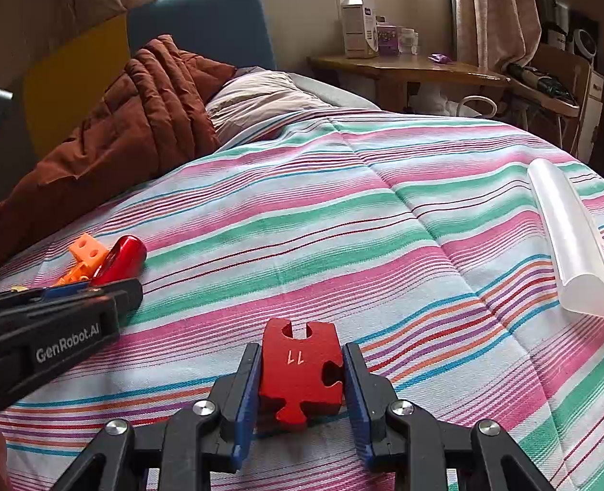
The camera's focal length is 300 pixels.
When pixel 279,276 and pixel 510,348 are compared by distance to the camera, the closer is pixel 510,348.
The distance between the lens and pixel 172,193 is 0.245 meters.
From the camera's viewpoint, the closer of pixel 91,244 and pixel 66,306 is pixel 66,306.
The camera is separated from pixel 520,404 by 0.086 meters.
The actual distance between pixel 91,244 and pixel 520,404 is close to 0.274 meters.
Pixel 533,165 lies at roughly 0.201 meters from the camera.
